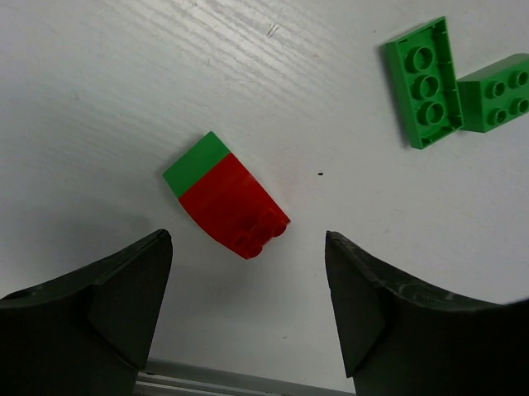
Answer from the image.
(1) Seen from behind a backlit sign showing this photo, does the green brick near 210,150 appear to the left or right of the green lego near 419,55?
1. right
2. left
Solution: 1
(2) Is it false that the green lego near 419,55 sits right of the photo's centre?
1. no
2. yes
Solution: 1
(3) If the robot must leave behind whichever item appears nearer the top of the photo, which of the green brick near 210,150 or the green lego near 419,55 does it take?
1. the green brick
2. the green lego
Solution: 1
